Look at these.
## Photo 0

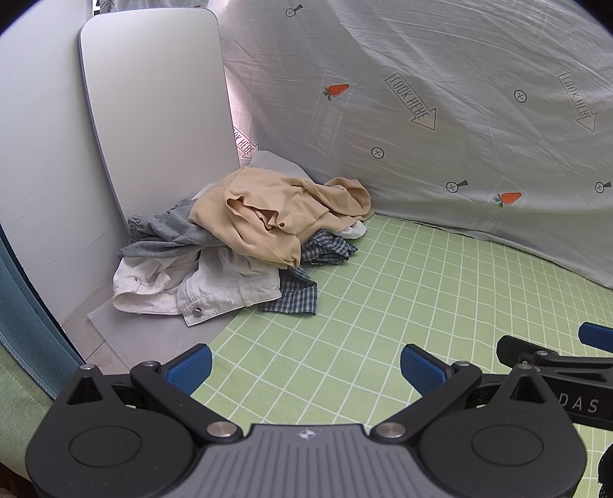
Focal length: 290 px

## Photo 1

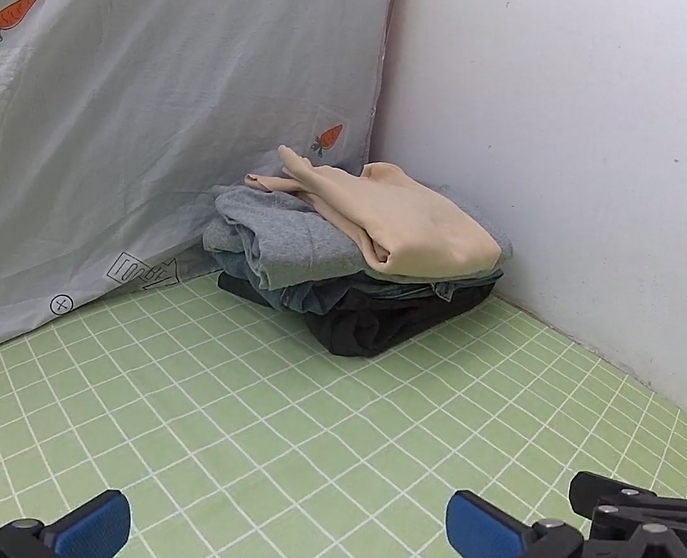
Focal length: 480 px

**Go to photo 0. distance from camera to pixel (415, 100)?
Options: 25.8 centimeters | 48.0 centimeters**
48.0 centimeters

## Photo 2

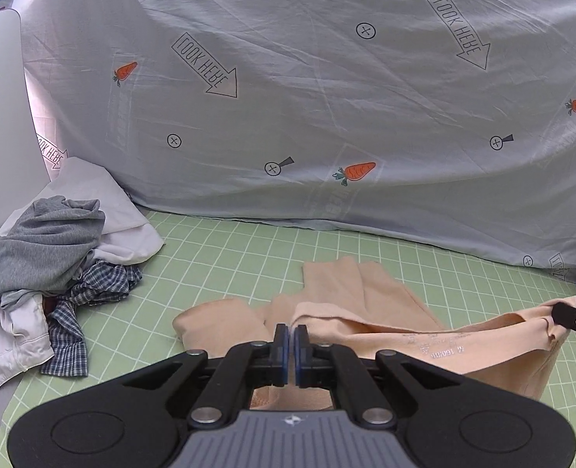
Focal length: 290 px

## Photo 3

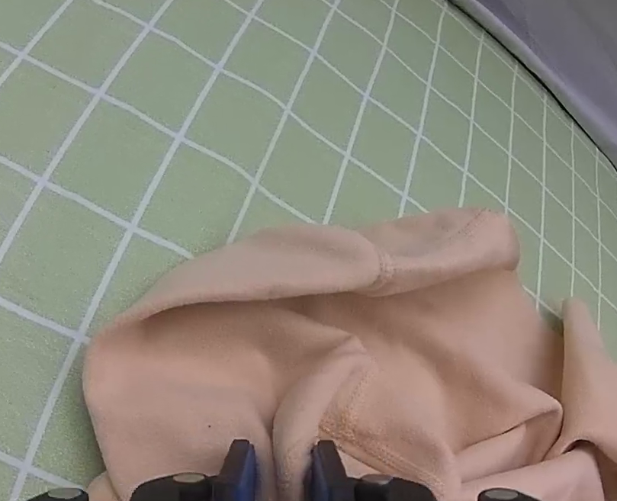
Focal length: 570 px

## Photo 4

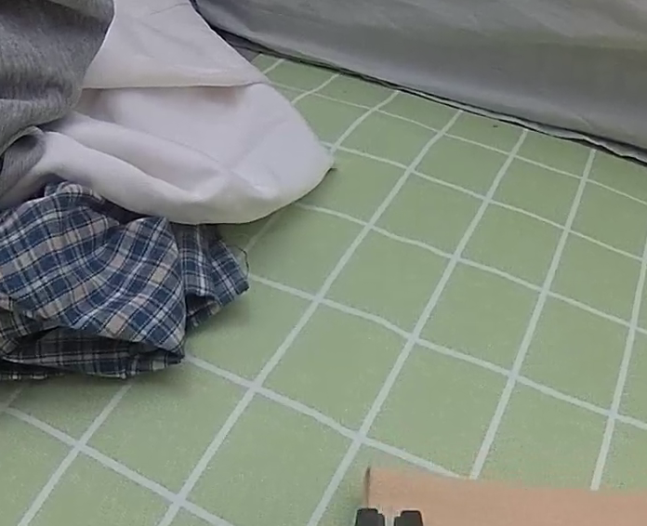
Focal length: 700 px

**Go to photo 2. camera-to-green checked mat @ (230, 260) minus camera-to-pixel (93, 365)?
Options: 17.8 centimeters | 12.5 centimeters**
17.8 centimeters

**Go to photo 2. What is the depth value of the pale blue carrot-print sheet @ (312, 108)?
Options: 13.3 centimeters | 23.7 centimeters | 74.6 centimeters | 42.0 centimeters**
42.0 centimeters

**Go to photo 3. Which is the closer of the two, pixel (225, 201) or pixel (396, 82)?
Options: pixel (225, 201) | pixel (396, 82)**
pixel (225, 201)

